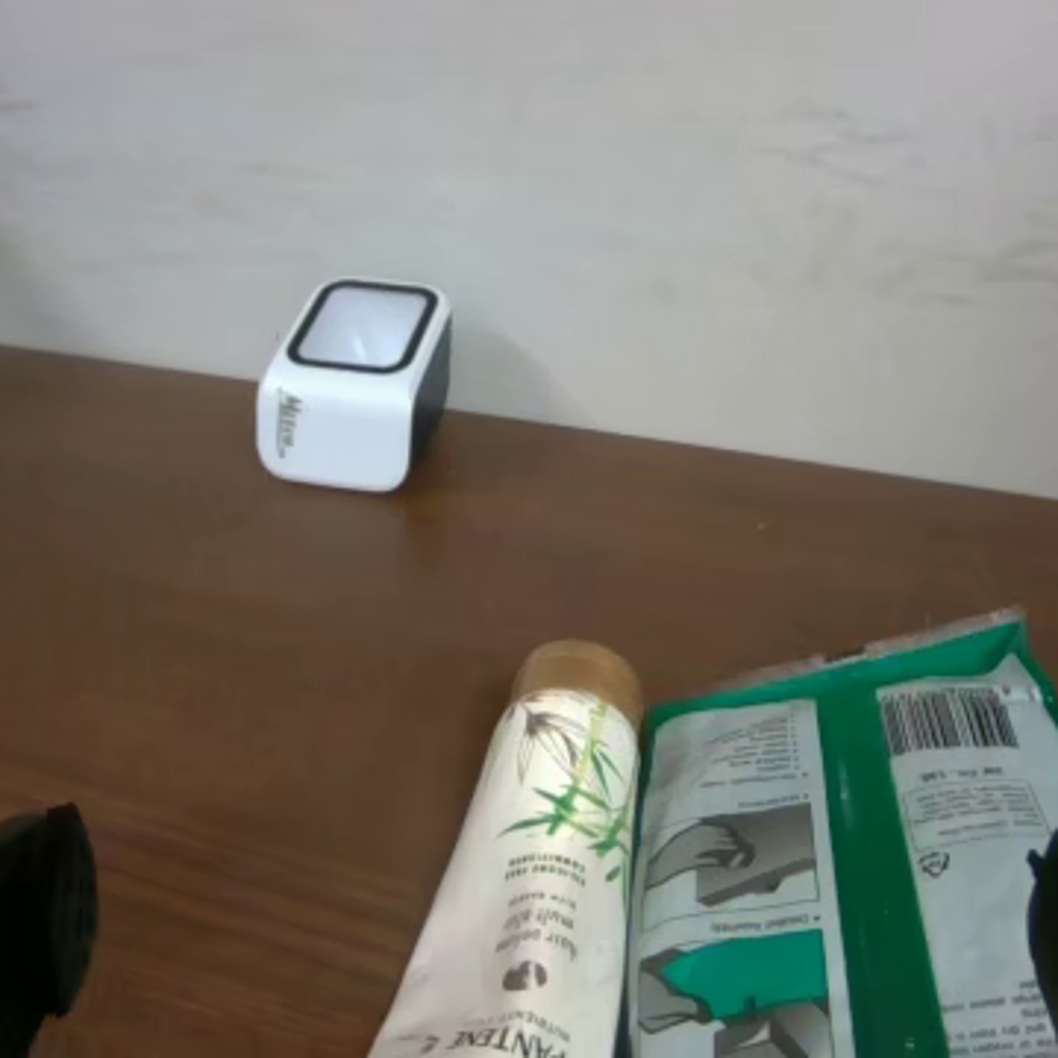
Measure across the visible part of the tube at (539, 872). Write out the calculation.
Physical size ≈ 5.5 cm
Edge pixels: (457, 840), (627, 906)
Size in the image = sqrt((627 - 457)^2 + (906 - 840)^2) = 182 px
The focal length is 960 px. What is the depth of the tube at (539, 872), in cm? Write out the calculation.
Distance = focal length * physical size / size in the image = 960 * 5.5 / 182 = 29.0 cm
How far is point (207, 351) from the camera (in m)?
0.699
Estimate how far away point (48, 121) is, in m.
0.647
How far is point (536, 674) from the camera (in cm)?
33.7
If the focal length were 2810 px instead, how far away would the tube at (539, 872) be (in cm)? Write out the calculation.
Distance = focal length * physical size / size in the image = 2810 * 5.5 / 182 = 84.9 cm
